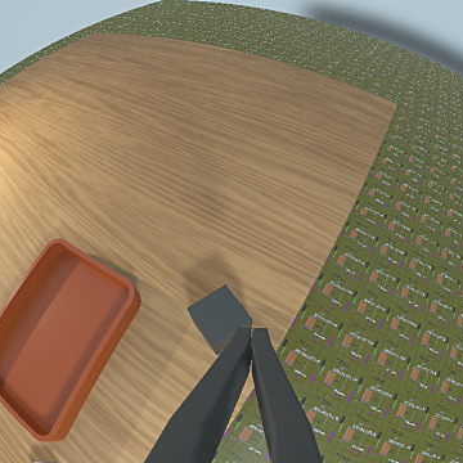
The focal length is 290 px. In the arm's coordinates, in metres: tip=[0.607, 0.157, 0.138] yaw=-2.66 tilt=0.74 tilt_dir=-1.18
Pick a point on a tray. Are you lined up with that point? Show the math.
Tray: pixel (55, 338)
Where the gripper would land if lowered vertically: (247, 372)
Error right in the image ≈ -0.235 m
Error up in the image ≈ 0.006 m
Image right, in the arm's axes = (cos(yaw), sin(yaw)) = (cos(-2.66), sin(-2.66)) = (-0.886, -0.463)
Image up, in the arm's axes = (-sin(yaw), cos(yaw)) = (0.463, -0.886)
Move = error right · image right + error up · image up = -0.235 · (-0.886, -0.463) + 0.006 · (0.463, -0.886) = (0.211, 0.103) m
Goal = tip + move = (0.607, 0.157) + (0.211, 0.103) = (0.818, 0.260) m
Distance to move = √(0.211² + 0.103²) = 0.235 m
Lined up (within 0.02 m)? 0.235 ≥ 0.02, so no
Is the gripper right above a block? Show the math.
Block: pixel (219, 318)
Where the gripper would land if lowered vertically: (247, 372)
Error right in the image ≈ -0.030 m
Error up in the image ≈ 0.045 m
Image right, in the arm's axes = (cos(yaw), sin(yaw)) = (cos(-2.66), sin(-2.66)) = (-0.886, -0.463)
Image up, in the arm's axes = (-sin(yaw), cos(yaw)) = (0.463, -0.886)
Move = error right · image right + error up · image up = -0.030 · (-0.886, -0.463) + 0.045 · (0.463, -0.886) = (0.047, -0.026) m
Goal = tip + move = (0.607, 0.157) + (0.047, -0.026) = (0.654, 0.131) m
Distance to move = √(0.047² + (-0.026)²) = 0.054 m
Lined up (within 0.02 m)? 0.054 ≥ 0.02, so no
